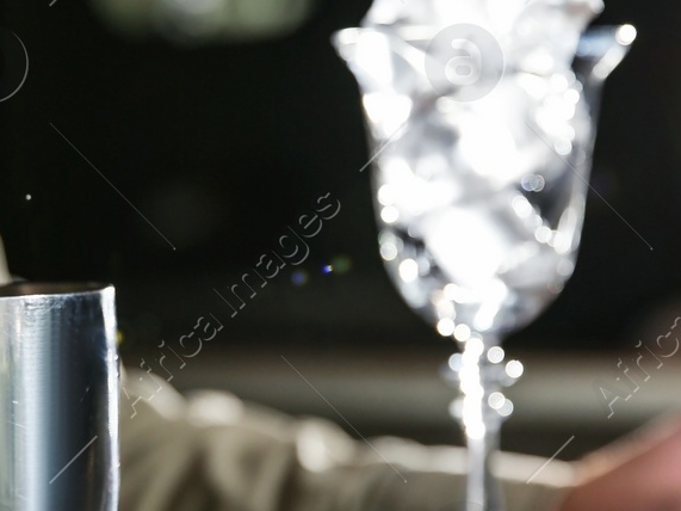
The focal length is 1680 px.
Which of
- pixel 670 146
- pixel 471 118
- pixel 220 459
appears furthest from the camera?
pixel 670 146

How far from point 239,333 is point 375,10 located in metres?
2.52

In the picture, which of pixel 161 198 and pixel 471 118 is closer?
pixel 471 118

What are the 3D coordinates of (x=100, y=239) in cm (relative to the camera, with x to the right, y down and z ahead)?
(-30, -2, 210)

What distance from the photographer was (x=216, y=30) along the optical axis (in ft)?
11.0

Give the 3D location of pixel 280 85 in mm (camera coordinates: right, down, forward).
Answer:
(-119, -336, 3329)

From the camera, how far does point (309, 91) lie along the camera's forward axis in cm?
331

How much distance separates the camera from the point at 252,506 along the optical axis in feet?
3.34

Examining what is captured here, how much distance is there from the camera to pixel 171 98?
3660 mm

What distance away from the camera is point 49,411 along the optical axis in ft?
1.67

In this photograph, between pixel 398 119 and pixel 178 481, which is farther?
pixel 178 481

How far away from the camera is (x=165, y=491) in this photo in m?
1.05

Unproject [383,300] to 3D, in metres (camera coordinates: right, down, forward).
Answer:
(0.08, 0.09, 3.21)

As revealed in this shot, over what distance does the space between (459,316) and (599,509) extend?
20cm

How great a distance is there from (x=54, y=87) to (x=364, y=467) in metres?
0.87

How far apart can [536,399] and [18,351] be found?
1.72 metres

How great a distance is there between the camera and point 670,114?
9.70ft

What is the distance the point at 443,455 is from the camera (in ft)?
3.72

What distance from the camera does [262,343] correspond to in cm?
325

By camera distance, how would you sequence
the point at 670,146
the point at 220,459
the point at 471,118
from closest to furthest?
the point at 471,118 → the point at 220,459 → the point at 670,146

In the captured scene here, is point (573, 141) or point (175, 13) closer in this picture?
point (573, 141)

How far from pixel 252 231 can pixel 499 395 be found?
8.60ft

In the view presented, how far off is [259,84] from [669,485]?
98.0 inches
